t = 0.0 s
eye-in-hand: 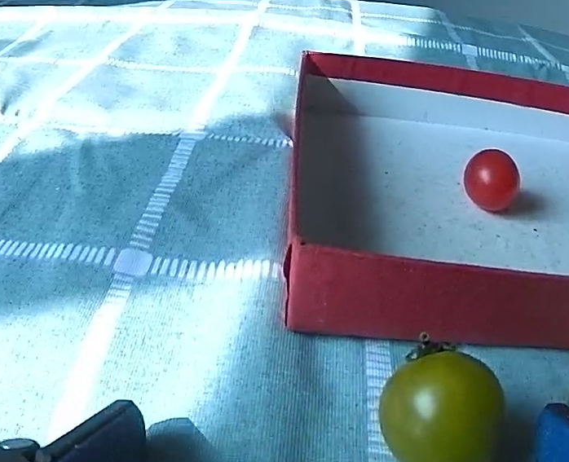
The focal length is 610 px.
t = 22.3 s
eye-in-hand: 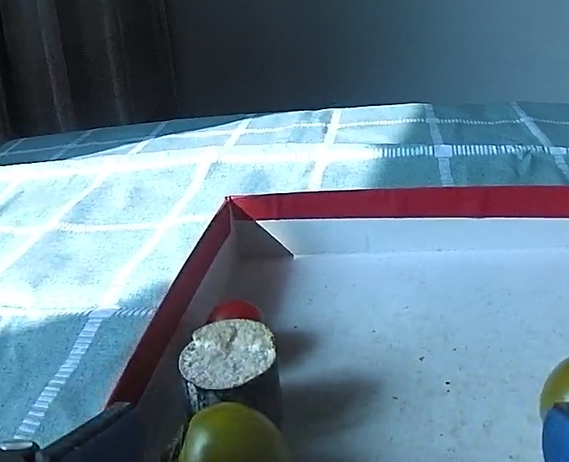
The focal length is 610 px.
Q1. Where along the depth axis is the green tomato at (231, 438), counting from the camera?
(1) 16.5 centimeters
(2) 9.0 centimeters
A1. (1) 16.5 centimeters

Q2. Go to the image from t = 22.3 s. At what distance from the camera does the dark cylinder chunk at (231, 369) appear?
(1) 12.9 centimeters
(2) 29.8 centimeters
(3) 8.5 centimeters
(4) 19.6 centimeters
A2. (4) 19.6 centimeters

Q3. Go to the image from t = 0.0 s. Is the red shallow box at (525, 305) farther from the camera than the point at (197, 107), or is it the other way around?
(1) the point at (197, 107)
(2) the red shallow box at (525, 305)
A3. (1) the point at (197, 107)

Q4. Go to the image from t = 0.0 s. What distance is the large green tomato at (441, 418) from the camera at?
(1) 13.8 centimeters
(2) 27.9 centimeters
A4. (1) 13.8 centimeters

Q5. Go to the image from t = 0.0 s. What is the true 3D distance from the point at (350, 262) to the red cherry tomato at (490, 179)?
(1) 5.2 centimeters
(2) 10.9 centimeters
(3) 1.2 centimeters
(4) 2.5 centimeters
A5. (2) 10.9 centimeters

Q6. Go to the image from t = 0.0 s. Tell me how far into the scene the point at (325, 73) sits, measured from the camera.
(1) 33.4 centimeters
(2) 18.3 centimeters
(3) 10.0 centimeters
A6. (1) 33.4 centimeters

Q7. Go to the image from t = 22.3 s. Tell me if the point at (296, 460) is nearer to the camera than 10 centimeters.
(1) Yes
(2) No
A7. (2) No

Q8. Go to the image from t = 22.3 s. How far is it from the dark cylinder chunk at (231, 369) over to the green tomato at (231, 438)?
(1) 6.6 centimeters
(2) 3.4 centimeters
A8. (2) 3.4 centimeters

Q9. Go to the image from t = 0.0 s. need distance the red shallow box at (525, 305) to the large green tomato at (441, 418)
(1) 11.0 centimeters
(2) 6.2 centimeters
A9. (2) 6.2 centimeters

